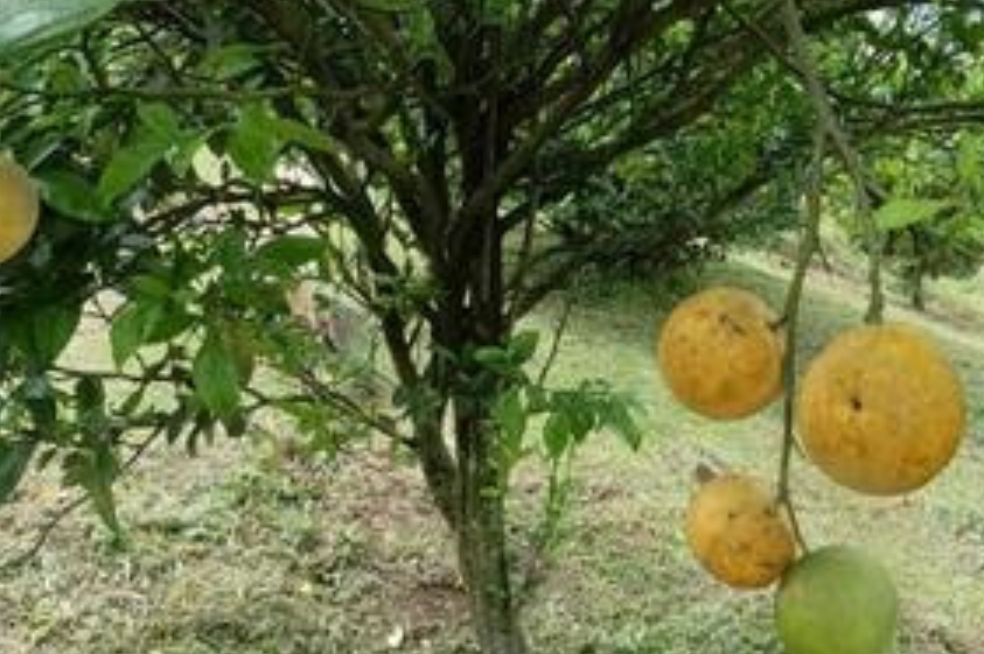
Does a 4 cm opening suffice to grasp the orange fruit at (x=880, y=410) across its width? Answer yes or no. No.
Report the depth value at the orange fruit at (x=880, y=410). Reply in plain English. From the viewpoint of this photo, the orange fruit at (x=880, y=410) is 90.7 cm away.
Quick one: depth of the fruit stem at (x=793, y=330)? Reply in plain English. The fruit stem at (x=793, y=330) lies at roughly 89.8 cm from the camera.
Measure how far the orange fruit at (x=880, y=410) and the fruit stem at (x=793, y=330) are from each other. Reply in plain English. The actual distance between the orange fruit at (x=880, y=410) and the fruit stem at (x=793, y=330) is close to 5.8 cm.
